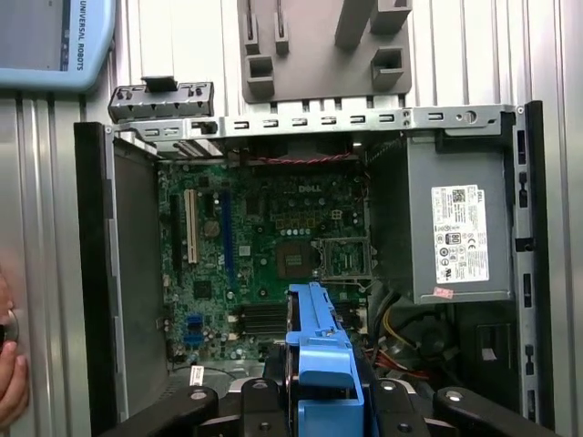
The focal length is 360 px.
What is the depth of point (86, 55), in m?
0.409
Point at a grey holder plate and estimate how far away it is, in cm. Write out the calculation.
Pixel: (316, 70)
Edge pixels: (241, 51), (408, 42)
Size in pixels = √((408 - 241)² + (51 - 42)²) = 167 px
Physical size ≈ 20.4 cm
Depth = focal length · physical size / size in pixels = 360 · 20.4 / 167 = 44.0 cm
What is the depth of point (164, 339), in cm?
42.7
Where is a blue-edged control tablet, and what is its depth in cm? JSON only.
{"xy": [56, 41], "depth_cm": 41.0}
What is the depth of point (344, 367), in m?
0.115
